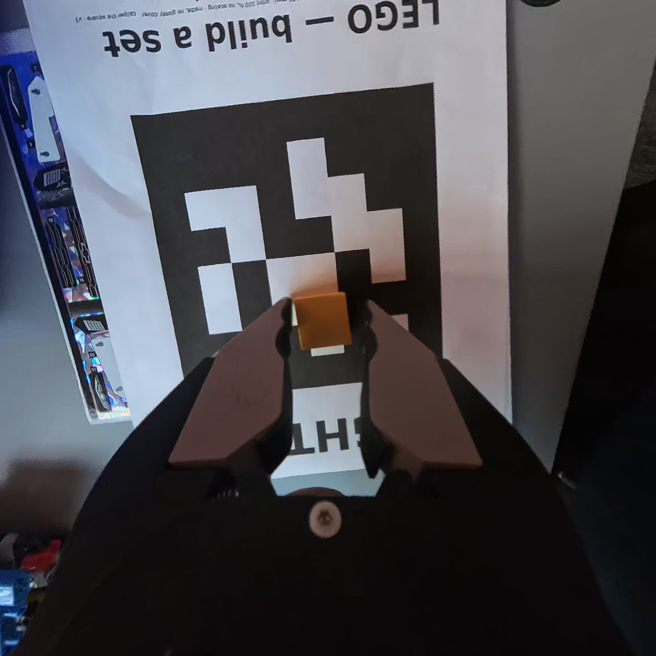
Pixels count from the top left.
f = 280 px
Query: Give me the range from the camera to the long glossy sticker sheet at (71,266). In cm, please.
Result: That's 15 cm.
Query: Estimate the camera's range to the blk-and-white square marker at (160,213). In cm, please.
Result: Looks like 15 cm.
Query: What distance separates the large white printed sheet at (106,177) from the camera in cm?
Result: 14 cm or so.
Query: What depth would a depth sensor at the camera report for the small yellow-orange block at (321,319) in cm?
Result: 14 cm, roughly.
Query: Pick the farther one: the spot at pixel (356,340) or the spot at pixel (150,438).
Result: The spot at pixel (356,340) is deeper.
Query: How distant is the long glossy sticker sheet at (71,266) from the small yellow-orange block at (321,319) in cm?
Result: I get 14 cm.
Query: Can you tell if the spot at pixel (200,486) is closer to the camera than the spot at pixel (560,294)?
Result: Yes
